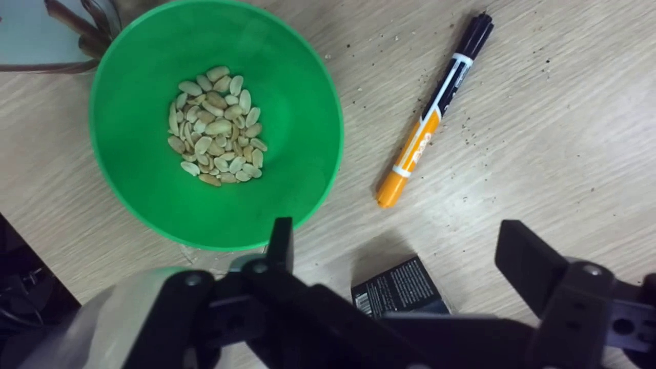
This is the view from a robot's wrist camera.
the spot at pixel (x=188, y=203) z distance from camera: 28.3 cm.
the spot at pixel (x=41, y=228) depth estimate: 32.0 cm.
depth margin the spot at pixel (x=428, y=105) over the spot at pixel (x=549, y=254): 16.2 cm.
camera range to the spot at pixel (x=62, y=158): 30.3 cm.
real distance the spot at pixel (x=262, y=130) to the spot at pixel (x=549, y=254): 22.7 cm.
the spot at pixel (x=262, y=130) z-depth: 30.3 cm.
